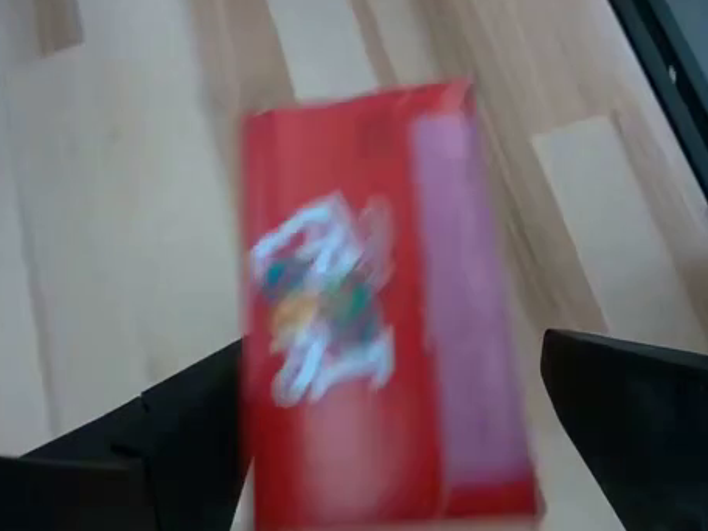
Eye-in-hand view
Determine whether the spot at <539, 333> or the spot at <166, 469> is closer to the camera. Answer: I'd say the spot at <166, 469>.
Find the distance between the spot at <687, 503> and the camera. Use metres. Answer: Roughly 0.06 meters.
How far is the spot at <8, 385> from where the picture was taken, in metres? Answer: Approximately 0.21 meters.
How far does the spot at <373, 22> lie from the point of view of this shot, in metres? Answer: Somewhere near 0.24 meters.
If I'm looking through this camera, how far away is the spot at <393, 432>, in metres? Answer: Somewhere near 0.08 meters.
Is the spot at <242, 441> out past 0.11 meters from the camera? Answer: No.
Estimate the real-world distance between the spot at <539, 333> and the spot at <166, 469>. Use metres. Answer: ~0.17 meters
